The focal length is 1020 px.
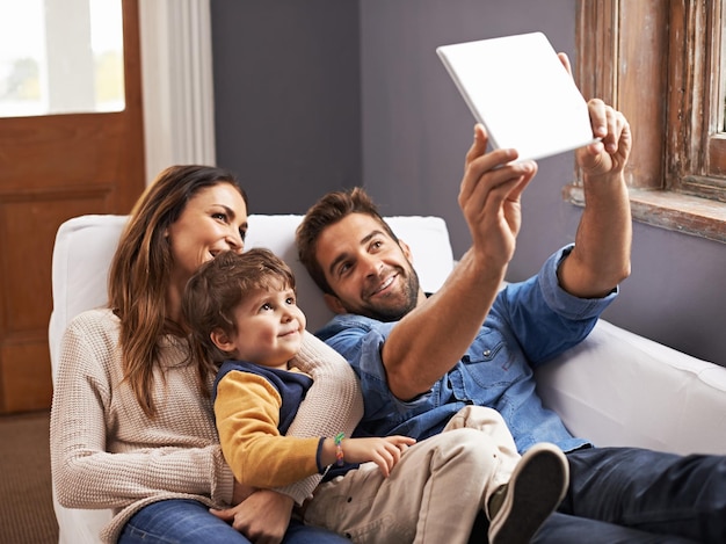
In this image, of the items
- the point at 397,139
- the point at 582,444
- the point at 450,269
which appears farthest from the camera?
the point at 397,139

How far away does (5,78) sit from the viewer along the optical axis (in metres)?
3.43

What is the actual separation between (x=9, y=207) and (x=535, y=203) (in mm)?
1891

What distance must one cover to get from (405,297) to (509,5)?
41.5 inches

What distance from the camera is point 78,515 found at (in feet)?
6.24

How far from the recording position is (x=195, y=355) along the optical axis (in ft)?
5.85

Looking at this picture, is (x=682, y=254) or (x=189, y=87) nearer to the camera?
(x=682, y=254)

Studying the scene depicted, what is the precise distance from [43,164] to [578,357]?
2251 millimetres

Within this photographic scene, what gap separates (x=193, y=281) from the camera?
5.66ft

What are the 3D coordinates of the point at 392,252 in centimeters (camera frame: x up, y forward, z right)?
(4, 197, 6)

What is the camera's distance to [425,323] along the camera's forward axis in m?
1.55

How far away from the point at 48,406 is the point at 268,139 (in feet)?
4.10

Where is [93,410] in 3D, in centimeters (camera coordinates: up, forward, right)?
(-23, 169, -45)

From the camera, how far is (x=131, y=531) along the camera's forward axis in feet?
5.03

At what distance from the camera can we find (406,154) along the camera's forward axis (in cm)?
335

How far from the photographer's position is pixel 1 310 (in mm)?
3561

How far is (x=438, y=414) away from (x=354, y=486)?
0.25 metres

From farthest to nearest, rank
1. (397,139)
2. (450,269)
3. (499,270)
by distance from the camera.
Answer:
(397,139) > (450,269) > (499,270)

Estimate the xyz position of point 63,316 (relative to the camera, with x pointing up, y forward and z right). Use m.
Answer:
(-0.09, 2.00, -0.59)

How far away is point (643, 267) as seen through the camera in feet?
7.07

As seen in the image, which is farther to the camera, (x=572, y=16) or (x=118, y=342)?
(x=572, y=16)

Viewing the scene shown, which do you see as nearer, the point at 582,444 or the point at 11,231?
the point at 582,444

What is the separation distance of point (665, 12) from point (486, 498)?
4.33 ft
